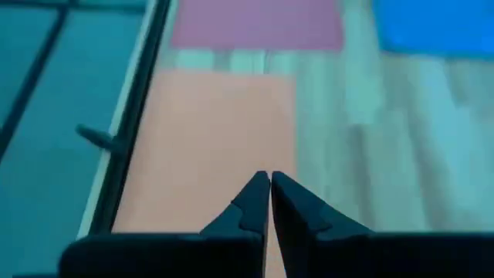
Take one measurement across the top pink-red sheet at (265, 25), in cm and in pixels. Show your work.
Physical span ≈ 31.2 cm
Opposite edges: (174, 25), (341, 25)
Apparent span = 341 - 174 = 167 px
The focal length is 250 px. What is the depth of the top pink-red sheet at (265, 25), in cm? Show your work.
Distance from the camera = focal length · physical span / apparent span = 250 · 31.2 / 167 = 46.7 cm
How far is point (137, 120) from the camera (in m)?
0.38
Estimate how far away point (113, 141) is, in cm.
35.1
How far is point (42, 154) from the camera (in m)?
1.27
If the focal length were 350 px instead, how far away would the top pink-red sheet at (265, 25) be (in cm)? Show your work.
Distance from the camera = focal length · physical span / apparent span = 350 · 31.2 / 167 = 65.4 cm
